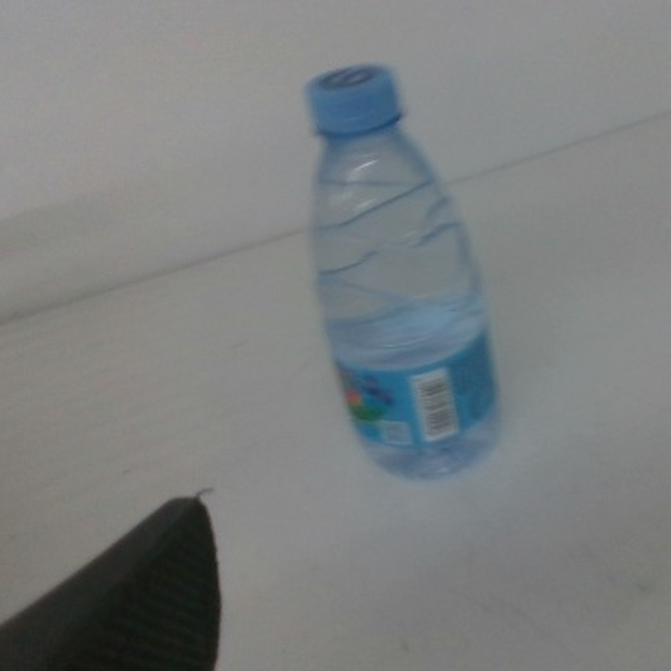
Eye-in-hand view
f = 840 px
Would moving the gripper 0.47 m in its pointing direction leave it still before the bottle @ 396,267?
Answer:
No
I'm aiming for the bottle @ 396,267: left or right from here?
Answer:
left
